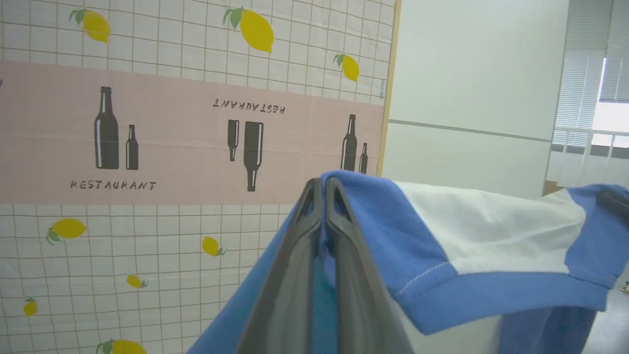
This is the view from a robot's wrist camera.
What distance is there between the plain white wall seen at 471,73 and the screen seen at 147,148?
1. 955.2 centimetres 2. 476.8 centimetres 3. 118.8 centimetres 4. 238.0 centimetres

3. 118.8 centimetres

How far is the screen seen at 147,148 from me, looking through this camera?
1. 54.9 centimetres 2. 36.0 centimetres 3. 83.5 centimetres

1. 54.9 centimetres

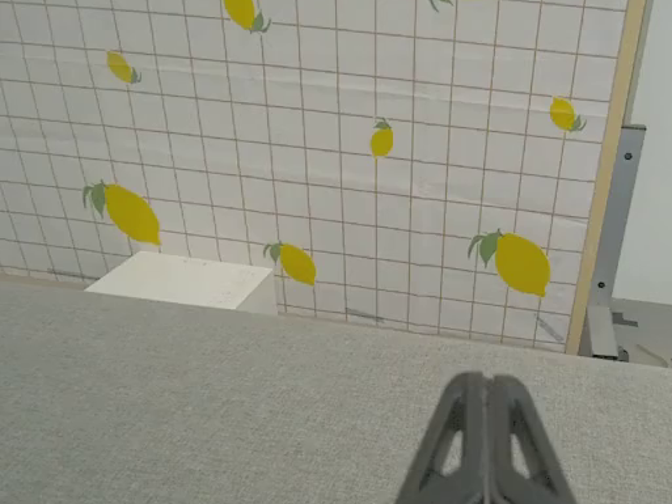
What distance is there between the point at 646,156 and the point at 536,280?
1. 13.5 centimetres 2. 7.1 centimetres 3. 3.7 centimetres 4. 25.6 centimetres

4. 25.6 centimetres

How far is the point at 62,36 from me, looking through this camera?
1. 433.8 centimetres 2. 96.1 centimetres 3. 262.5 centimetres 4. 158.8 centimetres

2. 96.1 centimetres

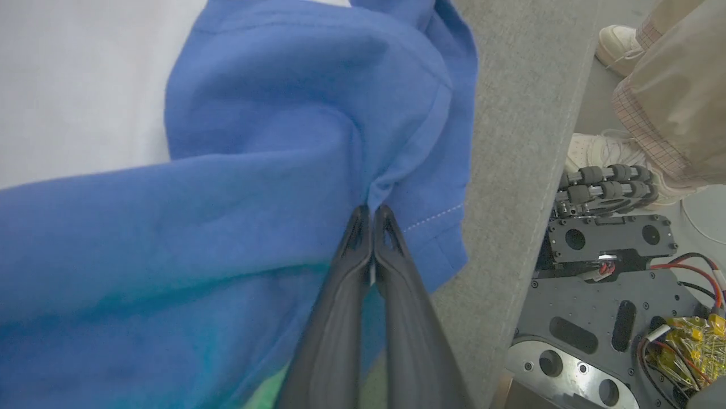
What distance is there between the point at 453,52 and the point at 504,35?
1. 4.0 centimetres 2. 8.3 centimetres

1. 4.0 centimetres

How far is the point at 504,35 from me, looking through this camera?
1. 14.5 centimetres 2. 21.5 centimetres 3. 9.8 centimetres

1. 14.5 centimetres

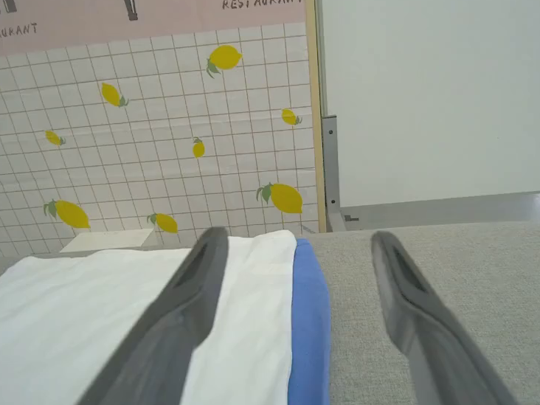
What distance is there between the blue sleeve seen at 307,325 and the white partition seen at 514,68?
1. 149.1 centimetres 2. 227.5 centimetres 3. 97.7 centimetres 4. 64.0 centimetres

3. 97.7 centimetres

How far is the blue sleeve seen at 307,325 from me, looking through this camera?
1. 28.2 centimetres 2. 10.5 centimetres 3. 17.2 centimetres

1. 28.2 centimetres

